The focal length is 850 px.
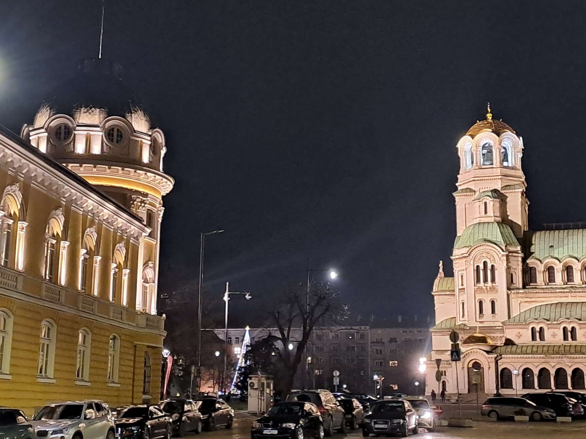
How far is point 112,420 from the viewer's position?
25237 mm

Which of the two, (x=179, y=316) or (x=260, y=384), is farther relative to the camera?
(x=179, y=316)

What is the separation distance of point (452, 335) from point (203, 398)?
42.5 feet

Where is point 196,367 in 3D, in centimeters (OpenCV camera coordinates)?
(-618, 949, 5468)

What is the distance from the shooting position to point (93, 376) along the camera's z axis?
37.2 meters

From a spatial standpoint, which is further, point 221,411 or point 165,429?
point 221,411

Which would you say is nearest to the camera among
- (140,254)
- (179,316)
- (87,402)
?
(87,402)

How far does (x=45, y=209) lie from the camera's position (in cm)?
3291

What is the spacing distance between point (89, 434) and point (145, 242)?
79.7 ft

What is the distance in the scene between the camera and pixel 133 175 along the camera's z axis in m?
48.7

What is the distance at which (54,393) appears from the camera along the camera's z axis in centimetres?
3258

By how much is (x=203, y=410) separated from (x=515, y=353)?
46.5 m

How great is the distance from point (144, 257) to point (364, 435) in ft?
65.0

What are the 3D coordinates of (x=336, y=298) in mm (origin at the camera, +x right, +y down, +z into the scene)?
(3525, 6421, 69375)

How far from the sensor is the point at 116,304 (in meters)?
40.8

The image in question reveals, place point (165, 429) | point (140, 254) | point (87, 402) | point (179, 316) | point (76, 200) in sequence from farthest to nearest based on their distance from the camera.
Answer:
point (179, 316) → point (140, 254) → point (76, 200) → point (165, 429) → point (87, 402)

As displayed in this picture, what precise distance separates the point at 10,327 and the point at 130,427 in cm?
565

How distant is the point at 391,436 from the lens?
32078 millimetres

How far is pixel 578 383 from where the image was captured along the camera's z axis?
245 feet

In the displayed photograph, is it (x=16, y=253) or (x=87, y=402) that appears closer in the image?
(x=87, y=402)

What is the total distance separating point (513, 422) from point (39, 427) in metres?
30.8

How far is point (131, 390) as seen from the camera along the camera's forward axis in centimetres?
4175

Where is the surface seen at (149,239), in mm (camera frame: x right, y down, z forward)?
(-8114, 1099, 47914)
